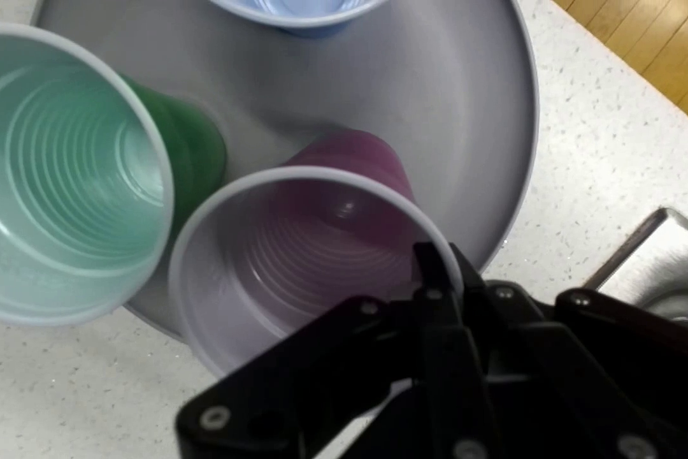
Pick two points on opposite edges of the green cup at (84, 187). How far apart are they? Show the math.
Actual span ≈ 8.4 cm
Endpoints: (84, 50), (84, 320)
Span in the image = 320 - 50 = 270 px
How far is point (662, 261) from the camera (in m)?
0.277
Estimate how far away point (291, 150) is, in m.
0.258
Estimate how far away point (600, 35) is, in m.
1.095
